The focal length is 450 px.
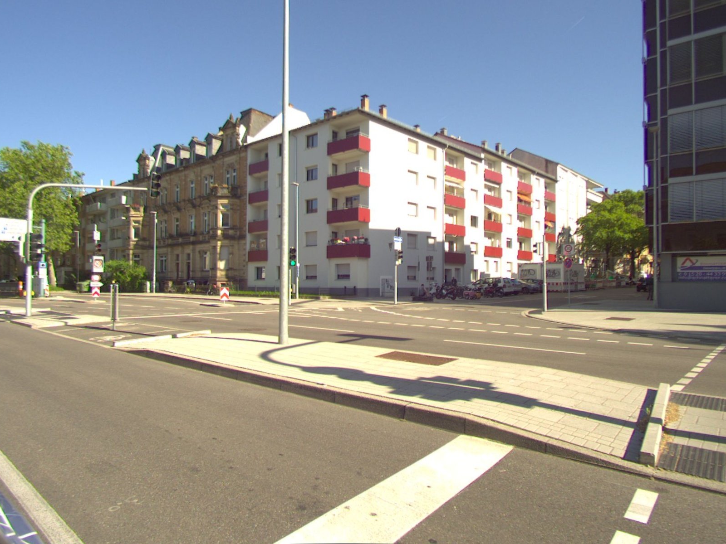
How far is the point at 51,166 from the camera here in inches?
2316

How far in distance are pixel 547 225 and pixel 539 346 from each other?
55.5m

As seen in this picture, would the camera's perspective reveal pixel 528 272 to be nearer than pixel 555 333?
No

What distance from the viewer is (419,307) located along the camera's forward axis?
87.7ft

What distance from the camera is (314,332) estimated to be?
1336 cm

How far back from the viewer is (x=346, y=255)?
3542 cm

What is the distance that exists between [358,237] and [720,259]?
22.9 meters

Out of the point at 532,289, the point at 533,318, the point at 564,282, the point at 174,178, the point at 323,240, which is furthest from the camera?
the point at 174,178

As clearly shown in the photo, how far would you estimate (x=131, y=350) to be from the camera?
937 cm

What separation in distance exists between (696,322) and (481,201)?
33.2 metres

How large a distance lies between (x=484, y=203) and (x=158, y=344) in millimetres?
44130

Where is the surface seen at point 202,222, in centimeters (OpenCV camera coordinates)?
(-1769, -532, 4924)

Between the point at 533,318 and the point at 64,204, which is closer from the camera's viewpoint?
the point at 533,318

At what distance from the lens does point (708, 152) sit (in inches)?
842

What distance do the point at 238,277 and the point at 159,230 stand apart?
1816 centimetres

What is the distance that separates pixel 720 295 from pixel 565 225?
4796 centimetres

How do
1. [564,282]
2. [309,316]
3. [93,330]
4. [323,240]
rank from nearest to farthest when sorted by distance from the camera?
[93,330]
[309,316]
[323,240]
[564,282]

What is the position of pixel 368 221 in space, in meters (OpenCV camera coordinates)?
(0.44, -3.83, 35.63)

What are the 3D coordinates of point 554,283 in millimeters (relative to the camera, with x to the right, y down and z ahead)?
(19525, 1152, 46908)

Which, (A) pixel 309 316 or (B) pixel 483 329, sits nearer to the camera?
(B) pixel 483 329

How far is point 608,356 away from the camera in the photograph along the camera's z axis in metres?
8.86

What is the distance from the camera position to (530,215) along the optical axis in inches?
2267

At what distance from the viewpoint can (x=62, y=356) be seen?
9042 mm
